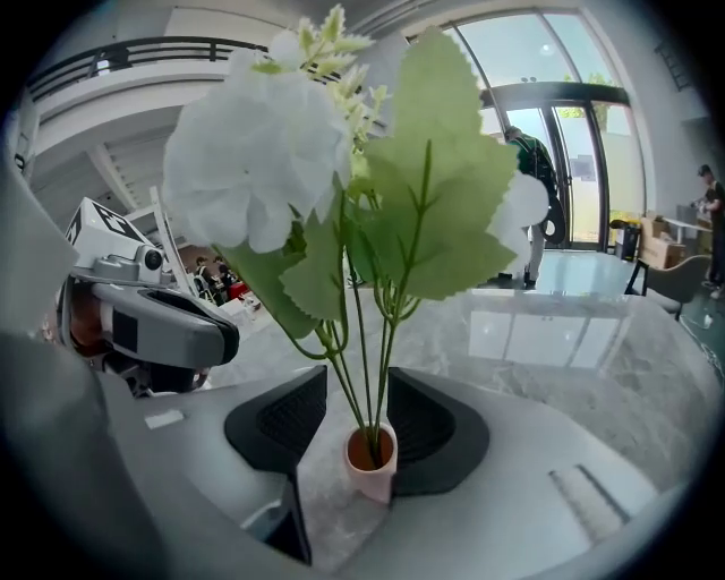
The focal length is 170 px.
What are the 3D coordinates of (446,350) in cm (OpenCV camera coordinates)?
(15.7, 11.5, 28.1)

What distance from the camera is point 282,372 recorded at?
34.0 centimetres

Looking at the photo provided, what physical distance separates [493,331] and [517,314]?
8.0cm

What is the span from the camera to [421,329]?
14.07 inches

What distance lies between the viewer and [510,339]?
244 mm

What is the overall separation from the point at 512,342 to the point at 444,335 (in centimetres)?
12.8

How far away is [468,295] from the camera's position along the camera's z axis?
1.346 ft

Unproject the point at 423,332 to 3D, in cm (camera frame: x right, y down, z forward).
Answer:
(13.4, 9.7, 34.7)

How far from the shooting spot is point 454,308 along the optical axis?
0.381 meters

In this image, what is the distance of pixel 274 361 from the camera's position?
0.377 metres

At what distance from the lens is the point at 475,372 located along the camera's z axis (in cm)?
22.1

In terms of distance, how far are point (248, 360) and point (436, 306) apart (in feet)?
1.686

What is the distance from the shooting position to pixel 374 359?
0.312 meters

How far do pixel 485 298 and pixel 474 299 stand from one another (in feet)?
0.094

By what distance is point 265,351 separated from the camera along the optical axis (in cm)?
42.0

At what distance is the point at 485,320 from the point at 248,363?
22.63 inches

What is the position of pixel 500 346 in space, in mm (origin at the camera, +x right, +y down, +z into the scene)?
(244, 103, 243)
